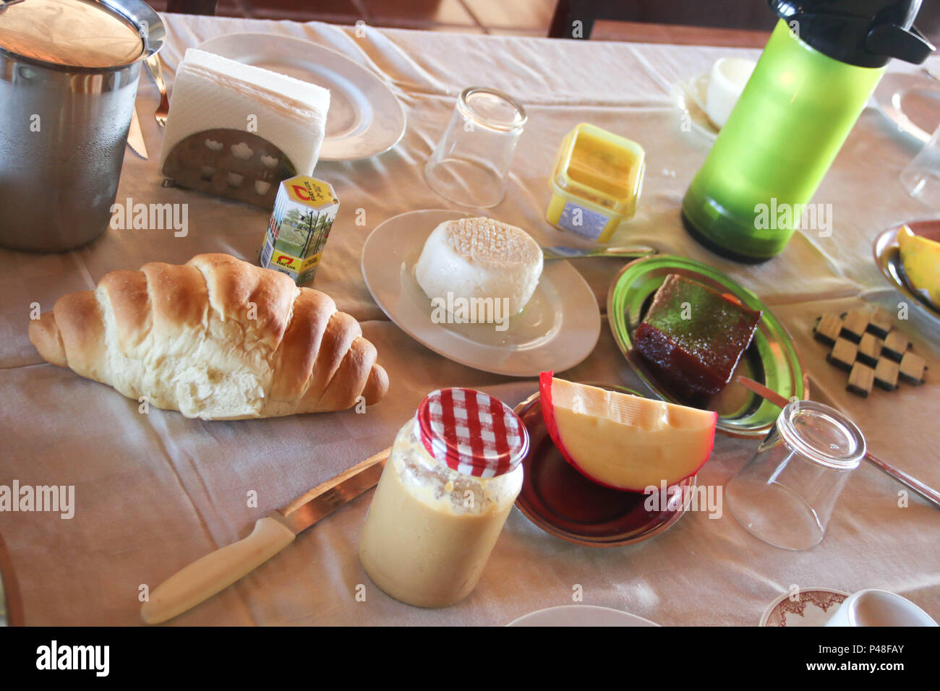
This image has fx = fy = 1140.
I'm curious how wide the glass jar is.
A. 3.9 centimetres B. 7.8 centimetres
B.
How wide does the hand have to open to take the crusty bread loaf?
A. 21.5 centimetres B. 10.9 centimetres C. 42.5 centimetres D. 83.9 centimetres
B.
Estimate the actual length of the glass jar.
A. 9.3 centimetres B. 13.2 centimetres
B.
Work out which of the glass jar and the white ceramic plate at [480, 344] is closer to the camera.
A. the glass jar B. the white ceramic plate
A.
Determine the length of the white ceramic plate at [480, 344].
A. 13.7 centimetres B. 6.4 centimetres C. 20.0 centimetres D. 9.3 centimetres
C.
